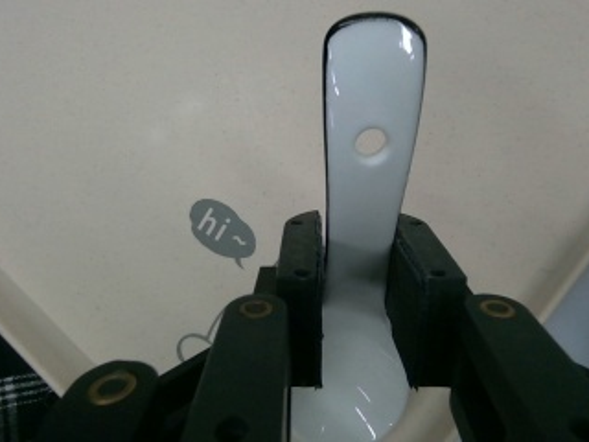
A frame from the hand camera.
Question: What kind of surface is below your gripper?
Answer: A cream tray with grey printed designs

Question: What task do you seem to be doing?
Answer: I seem to be gripping a white spoon to pick it up or put it down.

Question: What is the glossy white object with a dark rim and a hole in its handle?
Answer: A spoon

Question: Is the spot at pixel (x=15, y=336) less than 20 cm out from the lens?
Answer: Yes.

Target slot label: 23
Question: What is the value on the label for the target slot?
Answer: 23

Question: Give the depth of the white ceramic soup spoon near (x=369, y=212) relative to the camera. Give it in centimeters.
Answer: 9.2

